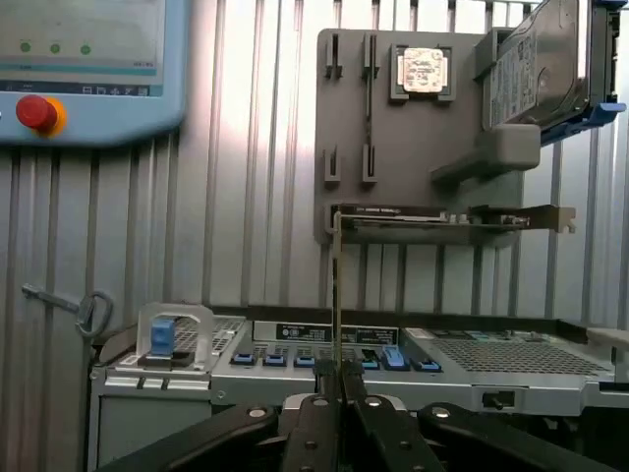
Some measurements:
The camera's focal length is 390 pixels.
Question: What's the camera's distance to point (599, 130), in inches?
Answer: 15.9

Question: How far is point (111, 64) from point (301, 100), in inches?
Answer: 7.2

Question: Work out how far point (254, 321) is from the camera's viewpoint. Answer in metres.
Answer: 0.380

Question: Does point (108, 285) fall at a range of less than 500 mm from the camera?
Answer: Yes.

